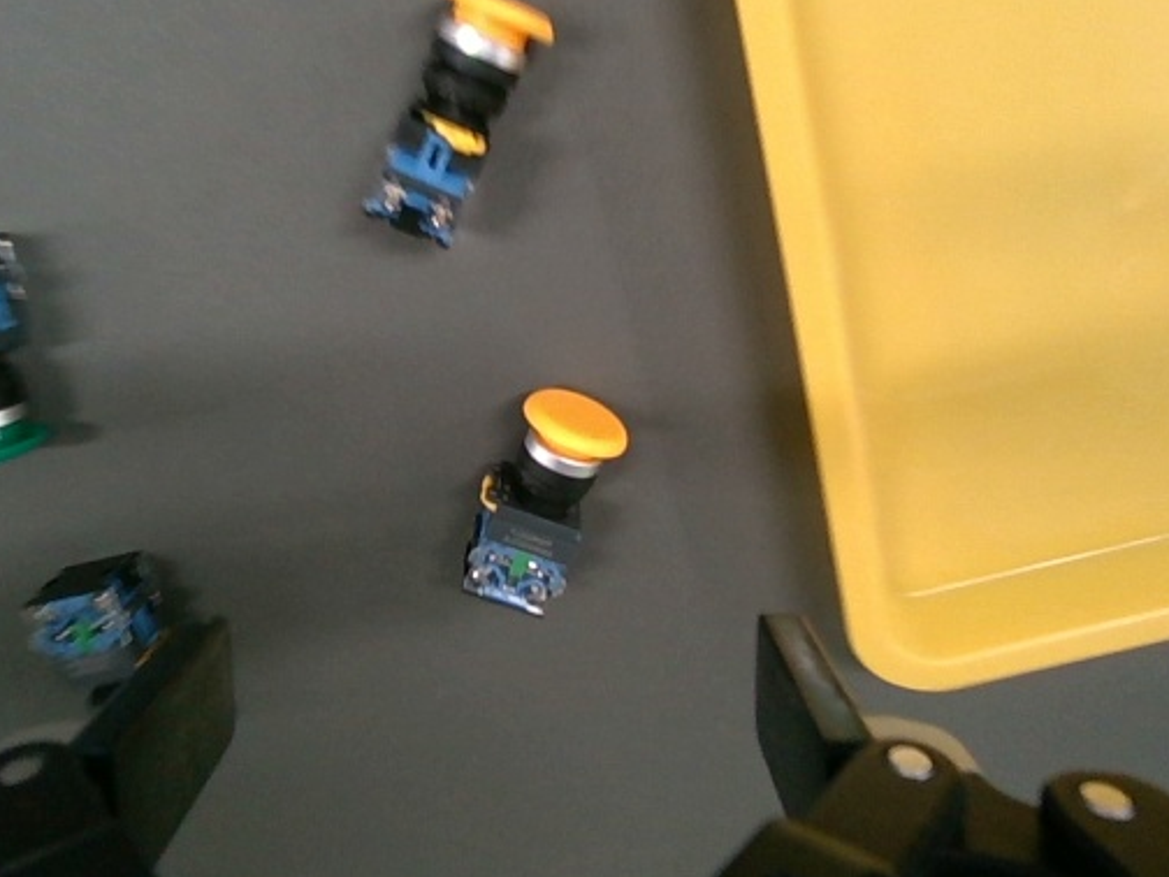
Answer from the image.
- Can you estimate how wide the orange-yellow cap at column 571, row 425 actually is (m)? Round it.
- 0.04 metres
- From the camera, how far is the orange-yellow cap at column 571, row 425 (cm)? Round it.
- 31 centimetres
